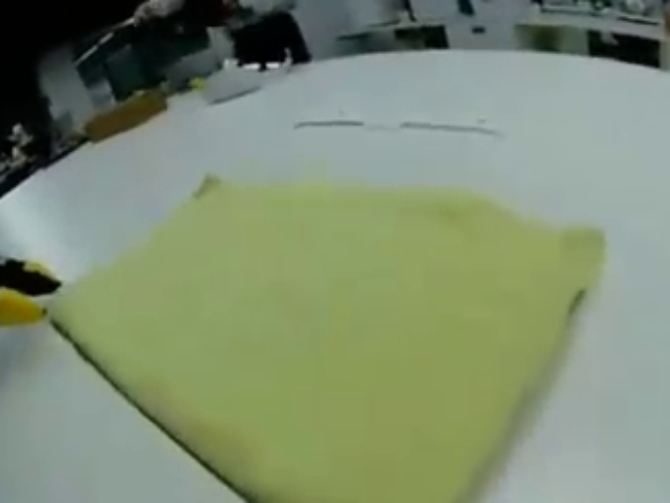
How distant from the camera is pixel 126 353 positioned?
243mm

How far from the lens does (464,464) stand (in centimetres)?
13.4

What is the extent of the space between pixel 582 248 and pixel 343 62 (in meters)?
1.058

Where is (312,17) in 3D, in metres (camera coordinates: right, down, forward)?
(-0.172, -1.698, 2.819)

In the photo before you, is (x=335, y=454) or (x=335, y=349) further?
(x=335, y=349)

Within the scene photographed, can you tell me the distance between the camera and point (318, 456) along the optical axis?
15.2cm

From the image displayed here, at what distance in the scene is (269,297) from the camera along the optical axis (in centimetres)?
25.1

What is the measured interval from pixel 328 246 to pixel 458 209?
0.088 metres

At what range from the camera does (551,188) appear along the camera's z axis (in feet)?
0.970

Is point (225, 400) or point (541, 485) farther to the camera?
point (225, 400)

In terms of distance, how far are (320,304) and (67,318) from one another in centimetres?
22.1

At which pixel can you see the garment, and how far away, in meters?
[332, 345], 0.204 meters

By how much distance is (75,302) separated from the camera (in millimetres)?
323

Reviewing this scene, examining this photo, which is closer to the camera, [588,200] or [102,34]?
[588,200]

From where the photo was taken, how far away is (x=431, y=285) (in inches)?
8.62

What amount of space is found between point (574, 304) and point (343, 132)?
373 millimetres

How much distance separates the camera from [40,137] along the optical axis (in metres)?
4.298

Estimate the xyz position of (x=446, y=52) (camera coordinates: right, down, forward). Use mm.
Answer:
(260, -507, 987)
